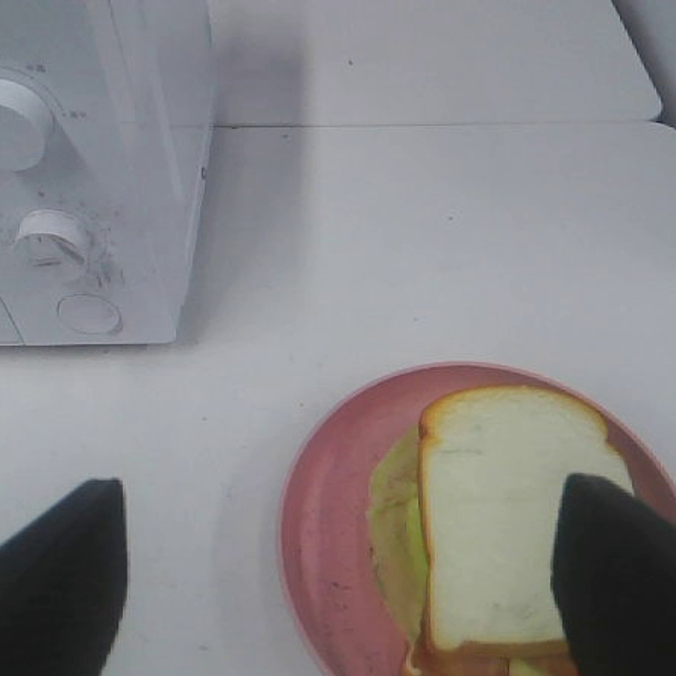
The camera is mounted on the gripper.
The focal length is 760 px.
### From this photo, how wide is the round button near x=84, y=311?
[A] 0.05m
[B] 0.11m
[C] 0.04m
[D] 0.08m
[C] 0.04m

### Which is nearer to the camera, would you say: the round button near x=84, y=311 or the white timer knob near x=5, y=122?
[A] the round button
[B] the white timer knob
[B] the white timer knob

